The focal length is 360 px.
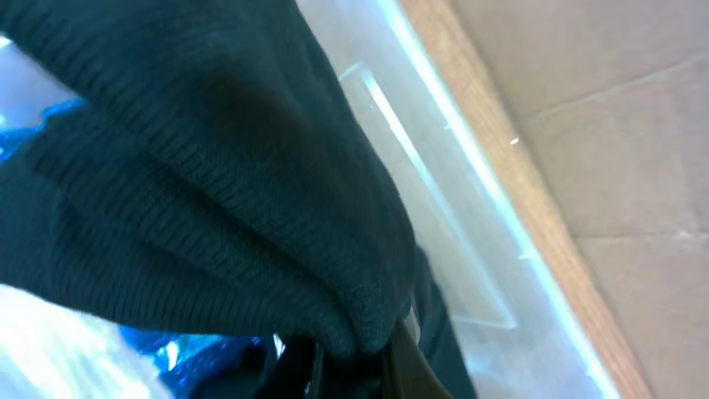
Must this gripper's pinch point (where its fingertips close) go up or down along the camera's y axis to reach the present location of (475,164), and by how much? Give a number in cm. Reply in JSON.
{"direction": "up", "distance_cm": 5.2}

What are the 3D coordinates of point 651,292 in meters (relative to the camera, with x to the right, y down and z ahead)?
(0.318, 0.099, 0.376)

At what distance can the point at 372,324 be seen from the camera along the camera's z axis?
0.236ft

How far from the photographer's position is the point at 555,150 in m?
0.38

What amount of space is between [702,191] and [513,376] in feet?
0.72

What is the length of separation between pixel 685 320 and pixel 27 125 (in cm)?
59.0

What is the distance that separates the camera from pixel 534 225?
0.38 meters

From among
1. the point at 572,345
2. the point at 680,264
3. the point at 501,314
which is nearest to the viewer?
the point at 572,345

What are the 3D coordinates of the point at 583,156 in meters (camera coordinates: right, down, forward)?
(0.233, -0.041, 0.358)

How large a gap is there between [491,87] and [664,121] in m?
0.15

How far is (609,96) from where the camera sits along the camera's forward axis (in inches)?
12.21

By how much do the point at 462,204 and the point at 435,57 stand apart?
0.641 feet

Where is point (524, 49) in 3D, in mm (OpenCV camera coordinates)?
(168, -144, 345)

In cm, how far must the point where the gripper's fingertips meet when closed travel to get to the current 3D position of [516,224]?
13.5

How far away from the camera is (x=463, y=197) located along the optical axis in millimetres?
209

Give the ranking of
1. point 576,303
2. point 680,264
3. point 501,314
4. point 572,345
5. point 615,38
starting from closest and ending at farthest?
point 572,345 → point 501,314 → point 615,38 → point 680,264 → point 576,303

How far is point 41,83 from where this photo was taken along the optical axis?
0.23 metres

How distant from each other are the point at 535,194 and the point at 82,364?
40.9 centimetres

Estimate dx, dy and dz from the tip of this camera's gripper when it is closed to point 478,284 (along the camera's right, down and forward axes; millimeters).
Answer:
(89, 26, 156)

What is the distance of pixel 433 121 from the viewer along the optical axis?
19.2 centimetres

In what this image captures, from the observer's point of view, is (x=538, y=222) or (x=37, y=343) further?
(x=538, y=222)

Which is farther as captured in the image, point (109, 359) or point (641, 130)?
point (641, 130)

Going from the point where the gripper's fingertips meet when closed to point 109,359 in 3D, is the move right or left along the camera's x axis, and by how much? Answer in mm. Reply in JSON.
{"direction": "left", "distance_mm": 155}

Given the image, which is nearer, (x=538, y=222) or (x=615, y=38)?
(x=615, y=38)

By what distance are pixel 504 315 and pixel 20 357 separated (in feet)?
1.00

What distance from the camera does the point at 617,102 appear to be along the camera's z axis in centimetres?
30.8

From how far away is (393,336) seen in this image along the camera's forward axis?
75 millimetres
